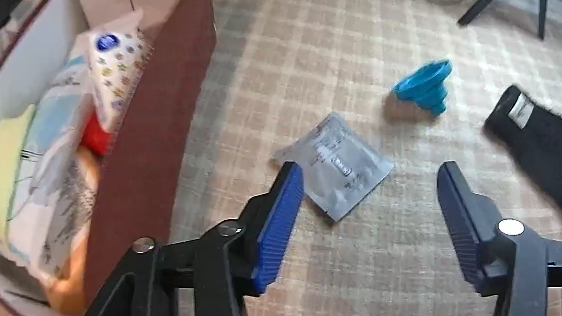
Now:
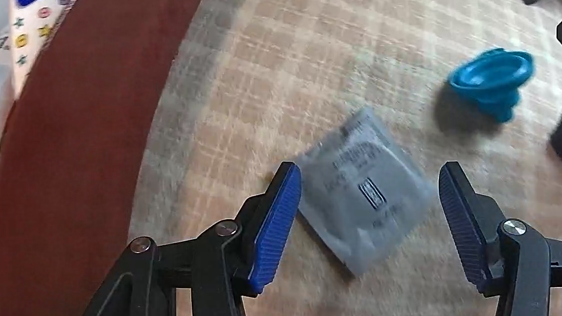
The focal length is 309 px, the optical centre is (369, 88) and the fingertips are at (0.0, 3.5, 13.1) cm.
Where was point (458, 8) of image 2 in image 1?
[400, 39]
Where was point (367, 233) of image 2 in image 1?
[341, 192]
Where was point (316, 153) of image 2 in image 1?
[301, 142]
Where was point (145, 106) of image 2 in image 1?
[182, 126]
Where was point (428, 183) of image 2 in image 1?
[383, 159]
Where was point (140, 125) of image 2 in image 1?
[179, 138]
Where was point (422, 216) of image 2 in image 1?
[381, 180]
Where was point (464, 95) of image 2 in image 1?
[402, 97]
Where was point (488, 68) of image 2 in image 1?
[422, 77]
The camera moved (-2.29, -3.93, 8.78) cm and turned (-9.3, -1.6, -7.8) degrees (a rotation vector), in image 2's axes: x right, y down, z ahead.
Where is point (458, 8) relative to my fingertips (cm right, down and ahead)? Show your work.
Same point in image 1: (400, 39)
Lens distortion: too large to triangulate
Depth by eye ≈ 27.2 cm
Right of the camera ≈ 8.3 cm
Down from the camera ≈ -7.5 cm
Offset = (right, down, depth) - fingertips = (8.3, -7.5, 27.2) - (0.0, 3.5, 13.1) = (8.3, -11.0, 14.1) cm
Between the fingers? no
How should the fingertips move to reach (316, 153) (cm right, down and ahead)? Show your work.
Same point in image 1: (301, 142)
Lens distortion: small
With the camera's turn undone = (301, 142) rotated by (9.3, 1.6, 7.8) degrees = (308, 82)
Parallax in y = 82 - 153 = -71 px
Pixels from centre = 82 - 88 = -6 px
Depth = (focal length × move down - pixels from centre × move ahead) / parallax = (309 × (-3.93) - (-6) × 8.78) / (-71) = (-1214.37 - (-52.68)) / (-71) = -1161.69 / (-71) = 16.4 cm
Right of the camera = (x - centre x) × depth / focal length = (316 - 369) × 16.4 / 309 = -2.8 cm
Down from the camera = (y - centre y) × depth / focal length = (153 - 88) × 16.4 / 309 = 3.4 cm
Offset = (right, down, depth) - fingertips = (-2.8, 3.4, 16.4) - (0.0, 3.5, 13.1) = (-2.8, -0.1, 3.3) cm
Between the fingers? no
